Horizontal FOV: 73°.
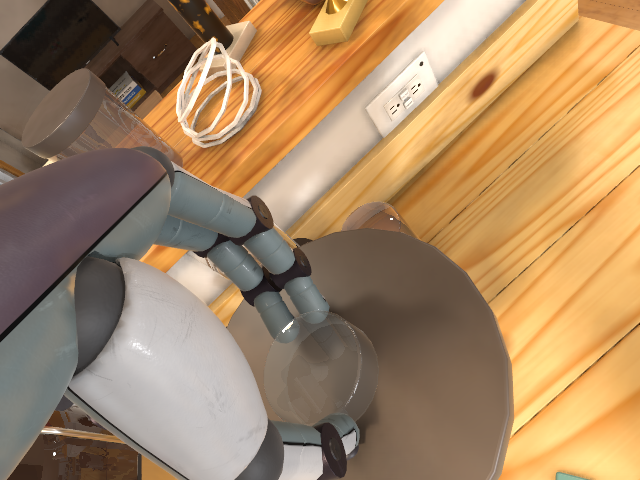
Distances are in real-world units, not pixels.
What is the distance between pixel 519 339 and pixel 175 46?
3.62 m

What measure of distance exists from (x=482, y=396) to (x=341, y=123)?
1.680 ft

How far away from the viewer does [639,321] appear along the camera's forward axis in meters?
0.48

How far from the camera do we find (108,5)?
339.4 centimetres

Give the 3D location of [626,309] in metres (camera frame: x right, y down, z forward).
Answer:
(0.350, 0.079, 0.491)

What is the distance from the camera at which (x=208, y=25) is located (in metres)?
0.61

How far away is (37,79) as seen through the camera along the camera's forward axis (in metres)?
3.24

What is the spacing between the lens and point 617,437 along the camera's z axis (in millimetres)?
444

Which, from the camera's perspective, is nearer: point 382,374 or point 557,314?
point 382,374

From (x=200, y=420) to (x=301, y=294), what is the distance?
0.11 metres

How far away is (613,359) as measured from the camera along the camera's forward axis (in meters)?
0.48

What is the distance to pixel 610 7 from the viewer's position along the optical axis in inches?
70.07

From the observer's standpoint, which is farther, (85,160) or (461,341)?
(461,341)

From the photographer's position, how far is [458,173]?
0.69 meters

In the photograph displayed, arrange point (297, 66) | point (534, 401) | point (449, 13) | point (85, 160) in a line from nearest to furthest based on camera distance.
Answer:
point (85, 160) → point (534, 401) → point (297, 66) → point (449, 13)

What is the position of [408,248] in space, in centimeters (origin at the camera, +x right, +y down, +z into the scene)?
(4.1, 0.4, 19.9)

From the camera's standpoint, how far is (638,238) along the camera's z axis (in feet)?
1.70

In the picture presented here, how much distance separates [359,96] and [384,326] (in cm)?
48.1

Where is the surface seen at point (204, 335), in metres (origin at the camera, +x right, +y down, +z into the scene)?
(-0.023, 0.019, 0.086)

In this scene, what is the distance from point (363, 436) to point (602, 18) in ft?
7.24

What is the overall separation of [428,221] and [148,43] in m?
3.38

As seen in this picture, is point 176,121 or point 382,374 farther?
point 176,121

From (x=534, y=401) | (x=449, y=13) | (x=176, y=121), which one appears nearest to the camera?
(x=534, y=401)
